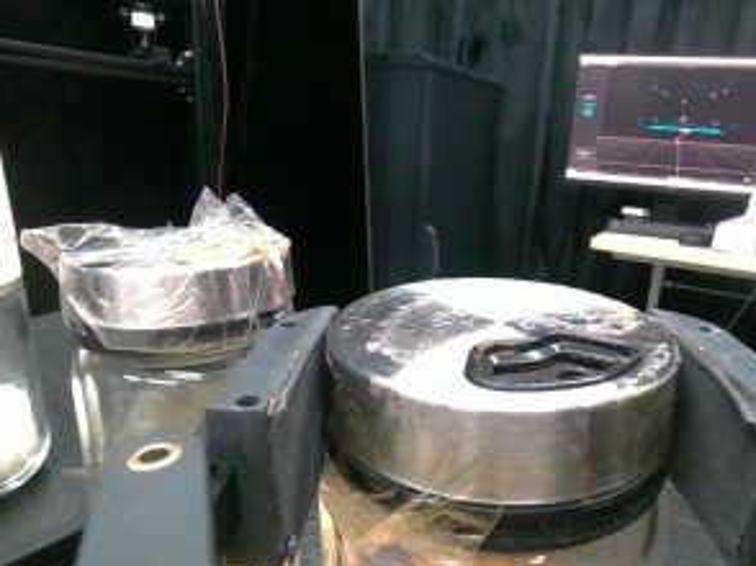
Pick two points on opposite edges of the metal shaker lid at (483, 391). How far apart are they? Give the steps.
Physical size ≈ 4.5 cm
Endpoints: (338, 391), (672, 391)
Size in the image = 672 - 338 = 334 px
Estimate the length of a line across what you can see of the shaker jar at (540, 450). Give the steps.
Physical size ≈ 4.7 cm
Endpoints: (329, 443), (665, 455)
Size in the image = sqrt((665 - 329)^2 + (455 - 443)^2) = 336 px
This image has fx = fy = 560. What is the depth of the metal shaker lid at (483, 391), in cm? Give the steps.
Distance = focal length * physical size / size in the image = 560 * 4.5 / 334 = 7.5 cm
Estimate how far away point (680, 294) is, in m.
1.694
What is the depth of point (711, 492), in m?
0.078
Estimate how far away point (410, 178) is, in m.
1.484
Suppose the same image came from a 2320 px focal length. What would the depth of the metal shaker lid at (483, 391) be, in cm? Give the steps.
Distance = focal length * physical size / size in the image = 2320 * 4.5 / 334 = 31.3 cm
